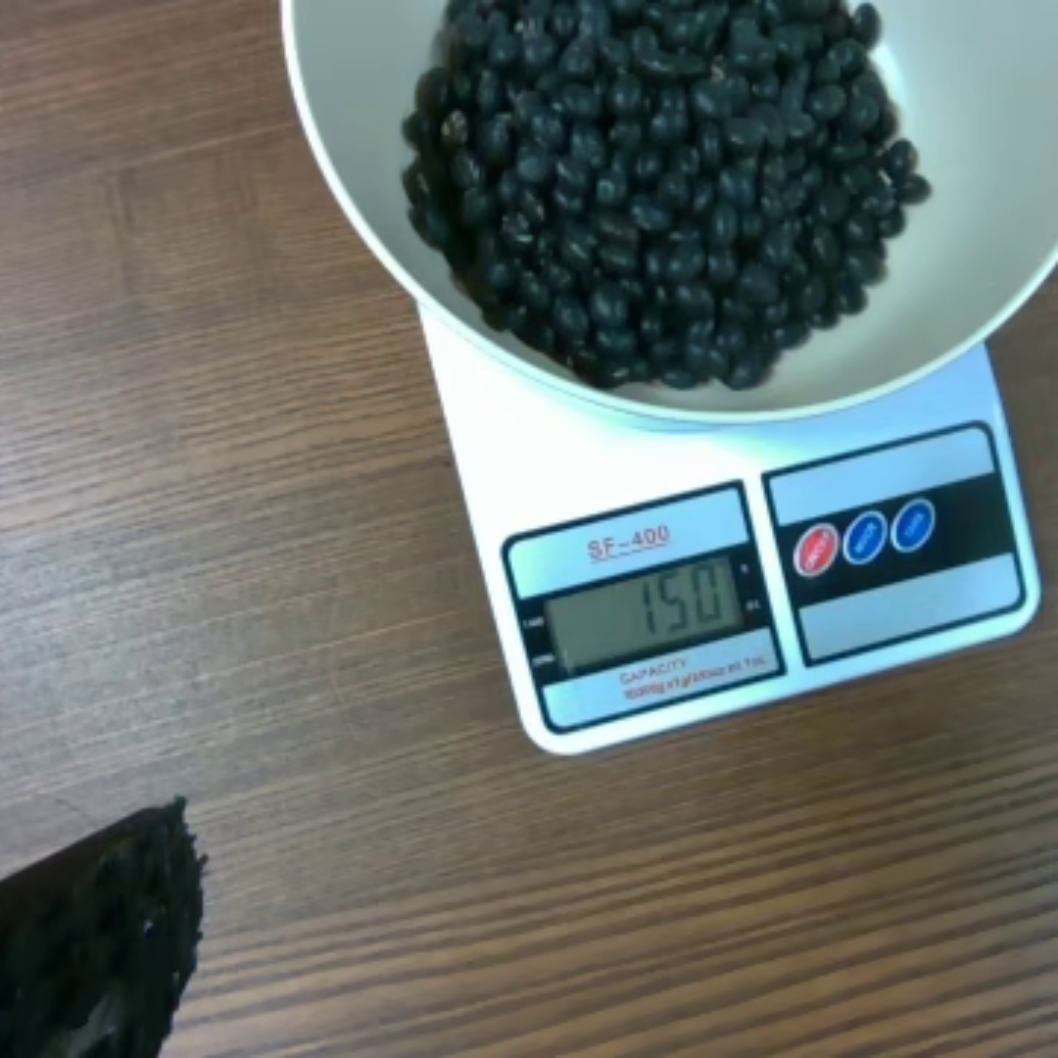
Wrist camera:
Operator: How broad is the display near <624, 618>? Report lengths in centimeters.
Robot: About 2.0 cm
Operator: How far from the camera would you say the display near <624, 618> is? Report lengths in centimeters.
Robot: About 26.0 cm
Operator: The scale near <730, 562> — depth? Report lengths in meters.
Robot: About 0.262 m
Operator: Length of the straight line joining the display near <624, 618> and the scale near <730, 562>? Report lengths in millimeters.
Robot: About 33 mm
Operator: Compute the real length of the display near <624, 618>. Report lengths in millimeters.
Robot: About 50 mm
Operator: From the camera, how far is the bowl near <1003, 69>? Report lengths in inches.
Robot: About 8.9 in
